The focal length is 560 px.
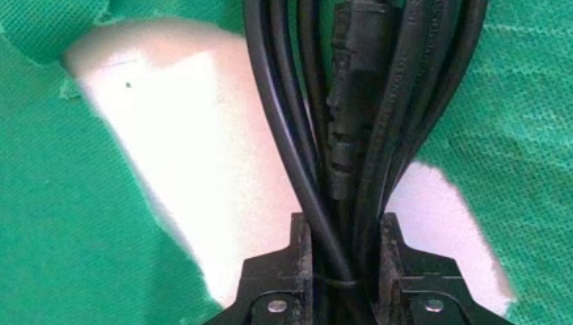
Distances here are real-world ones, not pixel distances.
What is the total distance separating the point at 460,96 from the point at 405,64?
0.090 feet

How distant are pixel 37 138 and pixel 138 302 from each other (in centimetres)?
6.8

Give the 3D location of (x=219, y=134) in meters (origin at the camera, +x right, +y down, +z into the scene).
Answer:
(-0.021, -0.008, 0.180)

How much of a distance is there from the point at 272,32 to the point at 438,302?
0.265 ft

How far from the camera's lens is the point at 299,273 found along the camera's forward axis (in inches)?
5.15

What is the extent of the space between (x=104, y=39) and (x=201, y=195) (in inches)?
2.26

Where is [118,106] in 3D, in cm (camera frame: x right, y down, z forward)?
(-5.5, -1.8, 18.9)

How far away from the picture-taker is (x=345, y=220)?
0.149 metres

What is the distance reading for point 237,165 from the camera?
0.594ft

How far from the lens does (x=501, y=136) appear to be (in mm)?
154

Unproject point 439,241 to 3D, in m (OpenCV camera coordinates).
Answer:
(0.047, 0.024, 0.167)

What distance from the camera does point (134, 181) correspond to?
0.637 ft

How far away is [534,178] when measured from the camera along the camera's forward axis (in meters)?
0.154

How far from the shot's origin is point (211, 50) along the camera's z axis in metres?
0.175

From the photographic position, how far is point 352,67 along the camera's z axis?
14.2 cm

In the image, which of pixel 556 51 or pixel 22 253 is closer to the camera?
pixel 556 51

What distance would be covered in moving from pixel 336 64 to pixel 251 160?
4.8 centimetres

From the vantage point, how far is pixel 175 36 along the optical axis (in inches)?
6.98

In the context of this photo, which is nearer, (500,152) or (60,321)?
(500,152)

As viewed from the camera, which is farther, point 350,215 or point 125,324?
point 125,324

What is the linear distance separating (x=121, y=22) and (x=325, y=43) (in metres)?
0.066
